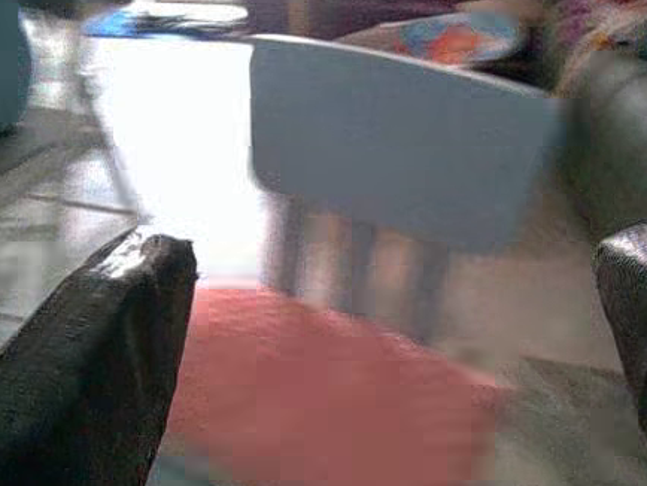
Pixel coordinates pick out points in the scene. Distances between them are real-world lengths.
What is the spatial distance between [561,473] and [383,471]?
1.633 feet

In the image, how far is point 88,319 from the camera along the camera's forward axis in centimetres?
7.1

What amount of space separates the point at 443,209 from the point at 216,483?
333mm

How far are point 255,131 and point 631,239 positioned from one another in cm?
60.6

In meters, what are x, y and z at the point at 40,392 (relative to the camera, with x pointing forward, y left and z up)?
(0.063, 0.028, -0.015)

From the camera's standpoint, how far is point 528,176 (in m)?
0.56

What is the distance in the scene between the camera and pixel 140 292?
78 mm

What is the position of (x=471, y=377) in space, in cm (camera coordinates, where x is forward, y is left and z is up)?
(62.4, -15.2, -13.8)

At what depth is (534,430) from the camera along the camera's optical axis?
960mm

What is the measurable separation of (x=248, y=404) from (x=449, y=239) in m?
0.25

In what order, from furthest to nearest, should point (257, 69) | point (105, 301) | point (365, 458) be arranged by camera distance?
1. point (257, 69)
2. point (365, 458)
3. point (105, 301)

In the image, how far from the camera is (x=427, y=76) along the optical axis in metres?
0.57

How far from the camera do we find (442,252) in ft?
2.09

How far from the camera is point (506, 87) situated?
1.793 ft

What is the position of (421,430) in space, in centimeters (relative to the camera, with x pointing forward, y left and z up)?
(56.2, -9.0, -17.1)

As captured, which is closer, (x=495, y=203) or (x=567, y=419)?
(x=495, y=203)

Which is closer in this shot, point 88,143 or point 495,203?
point 495,203

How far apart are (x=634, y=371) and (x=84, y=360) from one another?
0.08m

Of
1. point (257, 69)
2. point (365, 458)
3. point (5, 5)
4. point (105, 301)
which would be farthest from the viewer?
point (5, 5)

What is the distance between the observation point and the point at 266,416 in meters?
0.56

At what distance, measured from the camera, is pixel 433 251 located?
639 mm

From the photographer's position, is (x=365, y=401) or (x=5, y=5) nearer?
(x=365, y=401)

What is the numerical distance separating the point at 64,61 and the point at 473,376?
760 millimetres
